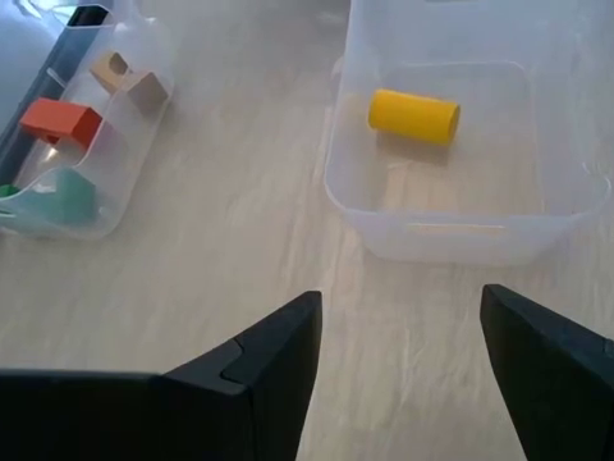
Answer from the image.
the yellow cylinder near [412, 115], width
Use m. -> 0.029 m
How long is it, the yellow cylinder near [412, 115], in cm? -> 6.3 cm
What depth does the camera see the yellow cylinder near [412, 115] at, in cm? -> 29.1 cm
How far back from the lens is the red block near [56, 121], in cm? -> 34.4 cm
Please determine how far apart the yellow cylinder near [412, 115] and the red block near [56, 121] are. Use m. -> 0.294 m
